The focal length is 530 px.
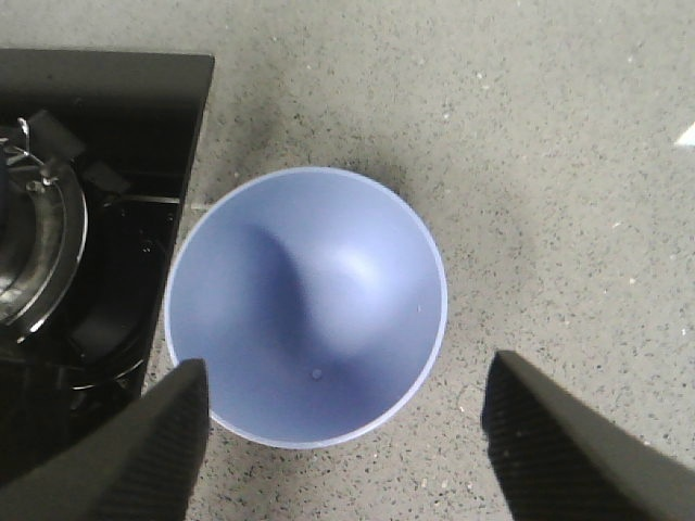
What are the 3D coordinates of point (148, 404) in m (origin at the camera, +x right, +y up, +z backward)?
(-0.035, -0.027, -0.092)

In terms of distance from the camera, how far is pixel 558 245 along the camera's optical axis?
13.65 inches

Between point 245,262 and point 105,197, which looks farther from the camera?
point 105,197

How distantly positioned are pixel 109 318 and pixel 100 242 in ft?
0.184

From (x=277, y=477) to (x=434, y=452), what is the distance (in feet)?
0.313

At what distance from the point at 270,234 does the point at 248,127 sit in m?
0.115

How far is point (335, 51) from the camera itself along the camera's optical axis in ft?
1.352

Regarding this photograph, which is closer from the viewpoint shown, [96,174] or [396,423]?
[396,423]

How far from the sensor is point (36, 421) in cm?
34.1

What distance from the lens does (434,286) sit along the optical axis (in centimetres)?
27.8

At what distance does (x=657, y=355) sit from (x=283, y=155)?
0.275 metres

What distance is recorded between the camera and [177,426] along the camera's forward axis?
93mm

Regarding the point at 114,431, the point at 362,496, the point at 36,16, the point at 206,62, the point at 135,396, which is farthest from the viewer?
the point at 36,16

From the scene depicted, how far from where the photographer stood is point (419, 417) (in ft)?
1.059

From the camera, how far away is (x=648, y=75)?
0.379 meters

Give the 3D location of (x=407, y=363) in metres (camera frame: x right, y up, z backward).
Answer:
(0.030, -0.061, -0.284)

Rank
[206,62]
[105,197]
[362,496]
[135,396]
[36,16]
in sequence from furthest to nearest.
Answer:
[36,16], [206,62], [105,197], [135,396], [362,496]

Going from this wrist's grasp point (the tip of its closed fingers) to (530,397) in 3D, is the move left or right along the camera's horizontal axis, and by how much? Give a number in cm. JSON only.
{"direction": "right", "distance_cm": 3.0}

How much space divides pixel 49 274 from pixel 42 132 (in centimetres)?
9.4

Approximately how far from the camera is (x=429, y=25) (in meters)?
0.411

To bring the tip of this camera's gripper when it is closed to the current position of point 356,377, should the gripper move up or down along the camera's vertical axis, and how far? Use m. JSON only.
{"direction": "down", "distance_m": 0.043}

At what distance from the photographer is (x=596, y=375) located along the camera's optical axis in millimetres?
320

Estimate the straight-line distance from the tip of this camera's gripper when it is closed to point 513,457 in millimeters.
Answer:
35

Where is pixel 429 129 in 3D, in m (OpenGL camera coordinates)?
(0.056, 0.086, -0.383)

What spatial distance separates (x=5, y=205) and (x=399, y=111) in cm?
26.1

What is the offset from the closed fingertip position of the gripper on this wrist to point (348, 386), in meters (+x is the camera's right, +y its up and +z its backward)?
(-0.003, -0.047, -0.187)

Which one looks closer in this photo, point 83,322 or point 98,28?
point 83,322
